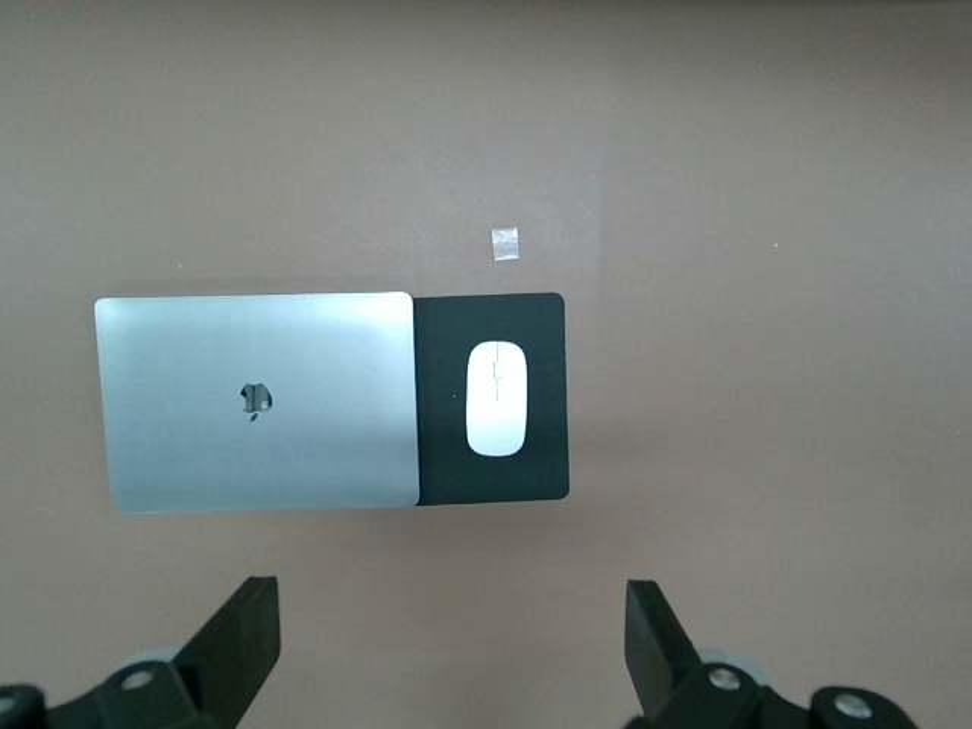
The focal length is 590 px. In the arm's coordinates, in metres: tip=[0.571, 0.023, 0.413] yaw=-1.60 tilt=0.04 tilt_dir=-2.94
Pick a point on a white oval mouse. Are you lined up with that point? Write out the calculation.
White oval mouse: at (497, 398)
Going straight down, the gripper lands at: (476, 381)
Offset right in the image ≈ 0.020 m
Offset up in the image ≈ -0.017 m
Image right, in the arm's axes = (cos(yaw), sin(yaw)) = (cos(-1.60), sin(-1.60)) = (-0.029, -1.000)
Image up, in the arm's axes = (-sin(yaw), cos(yaw)) = (1.000, -0.029)
Move = offset right × image right + offset up × image up = 0.020 × (-0.029, -1.000) + (-0.017) × (1.000, -0.029) = (-0.018, -0.020) m
Target = tip + move = (0.571, 0.023) + (-0.018, -0.020) = (0.553, 0.003) m
Length of the move = √((-0.018)² + (-0.020)²) = 0.027 m
Lined up (within 0.02 m)? 0.027 ≥ 0.02, so no
